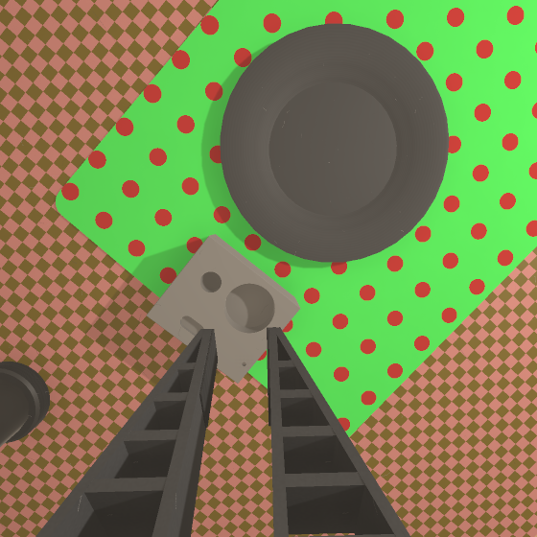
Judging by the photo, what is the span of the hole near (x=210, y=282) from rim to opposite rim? 2.1 centimetres
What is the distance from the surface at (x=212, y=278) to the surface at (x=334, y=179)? 17.2 centimetres
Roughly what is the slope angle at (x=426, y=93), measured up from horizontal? 10°
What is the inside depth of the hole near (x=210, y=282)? 2.1 centimetres
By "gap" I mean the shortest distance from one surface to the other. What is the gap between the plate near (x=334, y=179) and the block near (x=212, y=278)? 3.1 centimetres
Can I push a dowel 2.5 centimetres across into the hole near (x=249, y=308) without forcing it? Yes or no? Yes
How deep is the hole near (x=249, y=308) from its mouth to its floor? 2.0 centimetres
